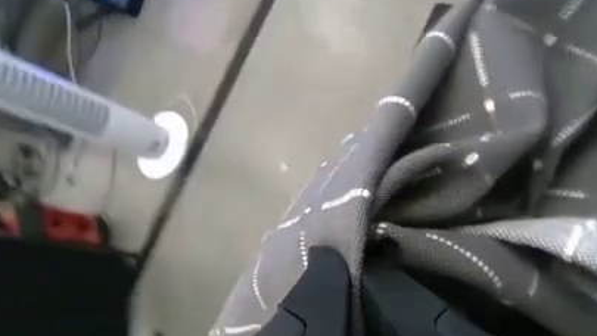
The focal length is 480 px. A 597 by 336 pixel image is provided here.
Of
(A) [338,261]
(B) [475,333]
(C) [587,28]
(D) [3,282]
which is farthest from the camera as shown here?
(D) [3,282]

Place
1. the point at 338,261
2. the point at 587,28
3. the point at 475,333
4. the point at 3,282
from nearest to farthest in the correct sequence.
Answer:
the point at 475,333
the point at 338,261
the point at 587,28
the point at 3,282

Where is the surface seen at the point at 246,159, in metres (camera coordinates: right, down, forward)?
(-0.201, -0.030, 1.866)

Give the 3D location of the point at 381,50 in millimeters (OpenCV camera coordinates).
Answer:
(284, -402, 1661)

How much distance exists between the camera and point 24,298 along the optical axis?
1.530 metres

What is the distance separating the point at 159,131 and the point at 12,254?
0.744 meters

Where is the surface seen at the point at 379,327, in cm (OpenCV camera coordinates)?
(1.3, 2.6, 7.5)

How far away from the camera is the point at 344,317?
2.78 inches

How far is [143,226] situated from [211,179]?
422 millimetres

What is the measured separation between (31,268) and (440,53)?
1.771 meters

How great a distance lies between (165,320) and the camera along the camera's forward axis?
6.094ft

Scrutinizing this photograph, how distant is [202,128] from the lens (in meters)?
2.055

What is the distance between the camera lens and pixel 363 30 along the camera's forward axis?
68.19 inches

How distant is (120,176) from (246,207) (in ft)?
2.732

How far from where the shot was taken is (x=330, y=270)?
0.089 m

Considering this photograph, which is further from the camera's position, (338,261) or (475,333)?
(338,261)

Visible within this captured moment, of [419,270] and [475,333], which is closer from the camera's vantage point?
[475,333]

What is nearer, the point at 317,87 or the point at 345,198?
the point at 345,198

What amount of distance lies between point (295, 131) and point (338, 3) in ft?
1.704

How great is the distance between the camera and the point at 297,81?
1.839 metres

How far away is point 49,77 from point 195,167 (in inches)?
25.66

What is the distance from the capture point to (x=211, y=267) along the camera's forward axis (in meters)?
1.811

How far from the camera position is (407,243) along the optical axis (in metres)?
0.111
